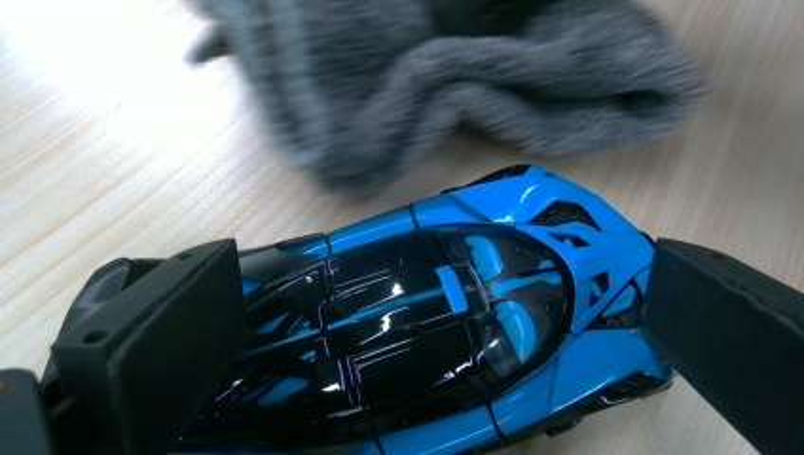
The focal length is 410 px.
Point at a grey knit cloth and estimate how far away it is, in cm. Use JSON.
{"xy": [372, 80], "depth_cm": 12.6}
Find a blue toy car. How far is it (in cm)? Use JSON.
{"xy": [444, 317], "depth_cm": 9.7}
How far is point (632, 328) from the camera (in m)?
0.10
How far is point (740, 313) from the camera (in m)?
0.07
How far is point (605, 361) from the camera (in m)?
0.10
